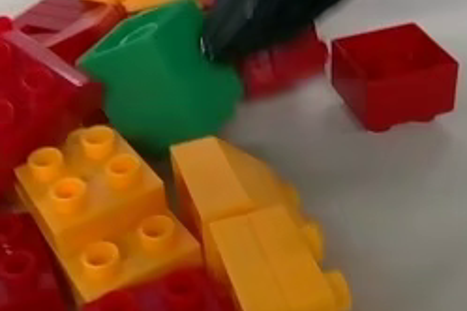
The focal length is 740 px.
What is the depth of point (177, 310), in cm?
16.3
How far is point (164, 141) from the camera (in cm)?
22.7
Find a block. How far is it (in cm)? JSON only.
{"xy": [160, 75], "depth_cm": 22.0}
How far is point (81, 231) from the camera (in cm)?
18.3
